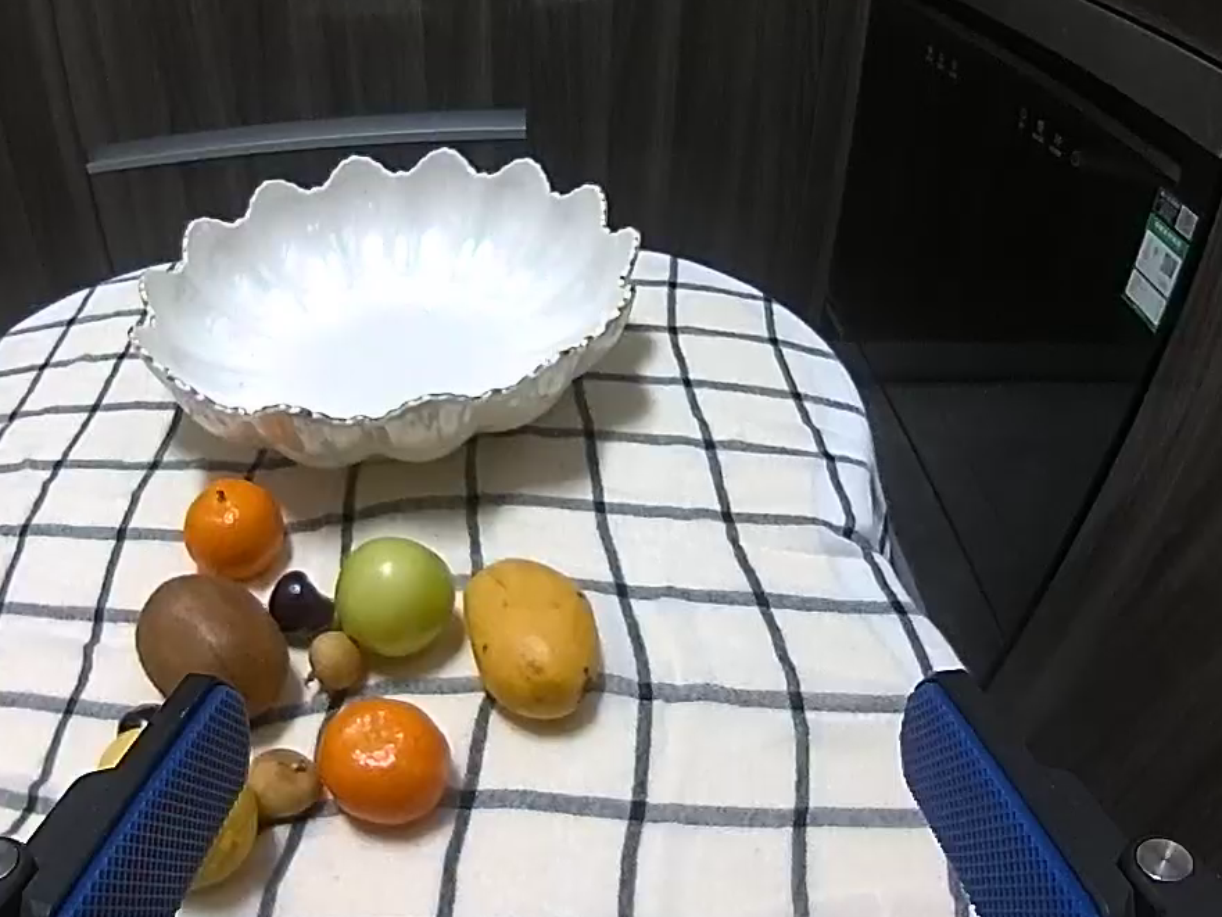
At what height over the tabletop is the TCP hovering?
About 177 millimetres.
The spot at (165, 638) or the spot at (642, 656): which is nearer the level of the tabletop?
The spot at (642, 656).
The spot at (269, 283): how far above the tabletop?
About 27 millimetres.
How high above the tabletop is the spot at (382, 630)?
About 25 millimetres.
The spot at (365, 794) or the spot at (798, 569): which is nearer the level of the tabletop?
The spot at (798, 569).
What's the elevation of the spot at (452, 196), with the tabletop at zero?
About 53 millimetres.
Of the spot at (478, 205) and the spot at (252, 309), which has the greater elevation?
The spot at (478, 205).
